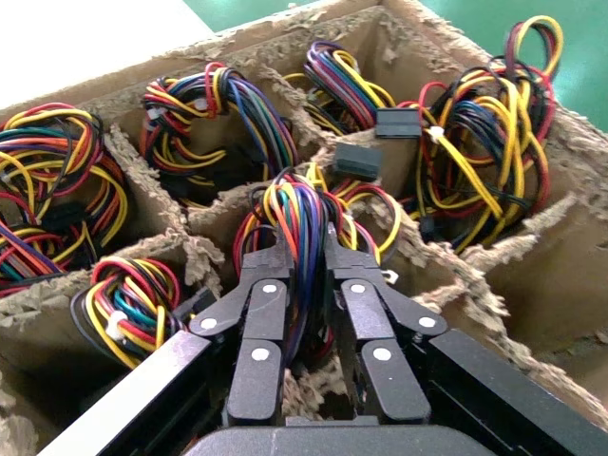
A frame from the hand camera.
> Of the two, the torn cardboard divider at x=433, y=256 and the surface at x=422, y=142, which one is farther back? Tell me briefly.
The surface at x=422, y=142, I'd say.
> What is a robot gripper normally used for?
Grasping and moving objects
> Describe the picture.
A black gripper holds a bundle of colourful wires over a cardboard box whose torn dividers separate more wire bundles.
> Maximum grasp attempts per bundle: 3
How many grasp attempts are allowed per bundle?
Up to 3 grasp attempts are allowed per bundle.
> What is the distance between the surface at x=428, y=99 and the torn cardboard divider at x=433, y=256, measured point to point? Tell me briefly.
My estimate is 10.5 centimeters.
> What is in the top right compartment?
It is a bundle of mostly yellow, red and black wires.
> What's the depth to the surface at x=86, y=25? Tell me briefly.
I'd estimate 58.7 centimeters.
